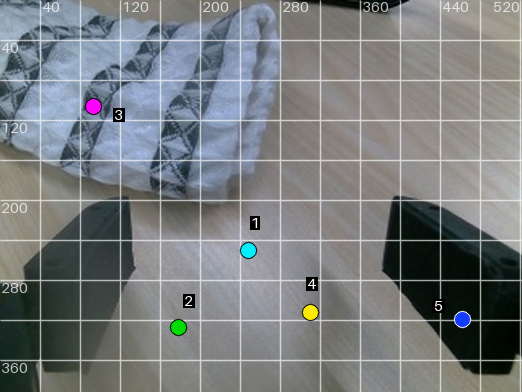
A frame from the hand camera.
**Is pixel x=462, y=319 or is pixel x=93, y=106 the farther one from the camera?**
pixel x=93, y=106

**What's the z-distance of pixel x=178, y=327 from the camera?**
about 11.1 centimetres

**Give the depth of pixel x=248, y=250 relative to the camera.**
about 12.8 centimetres

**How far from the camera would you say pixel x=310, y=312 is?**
about 12.1 centimetres

